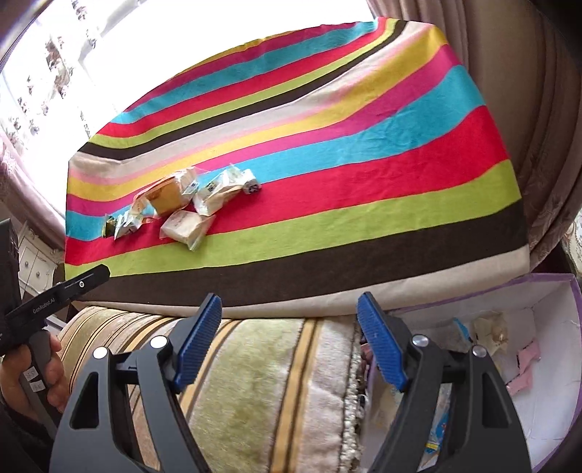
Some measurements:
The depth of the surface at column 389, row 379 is 66 mm.
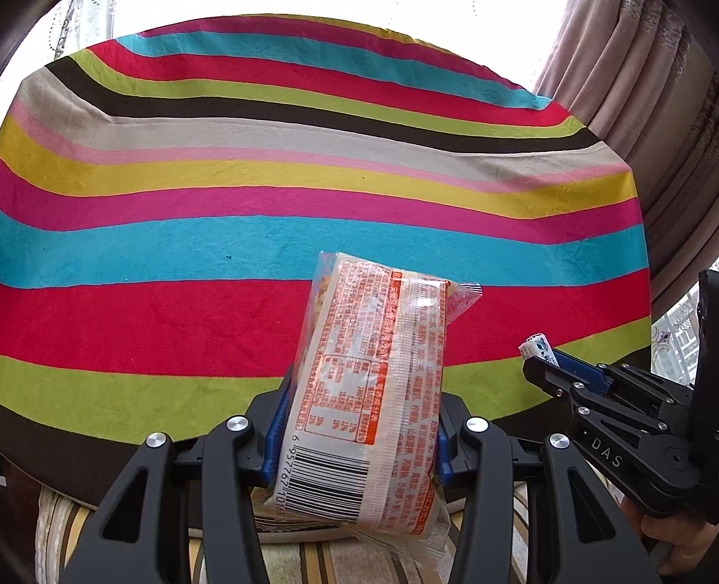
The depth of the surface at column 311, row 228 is 222 mm.
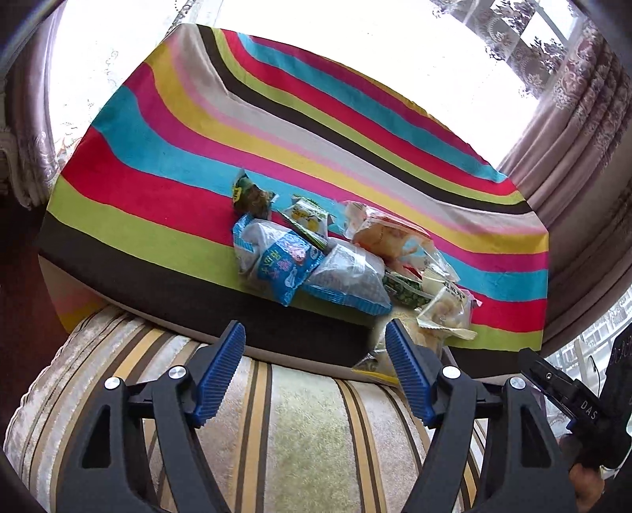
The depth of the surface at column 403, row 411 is 157 mm.
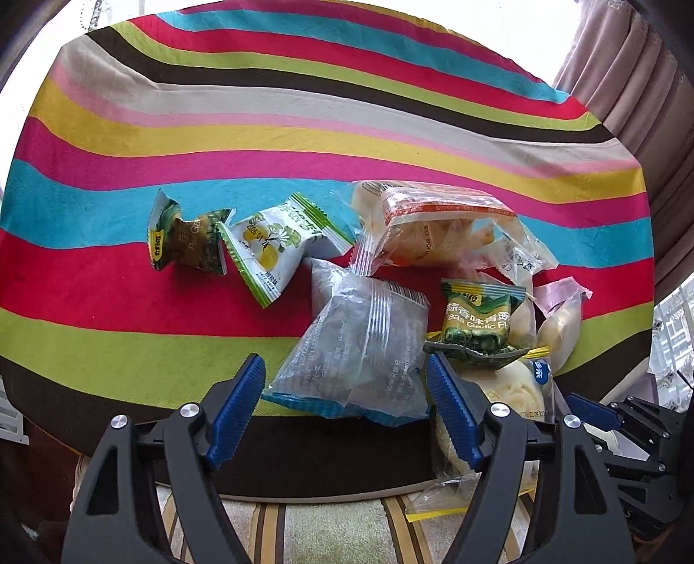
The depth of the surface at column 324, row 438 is 120 mm.
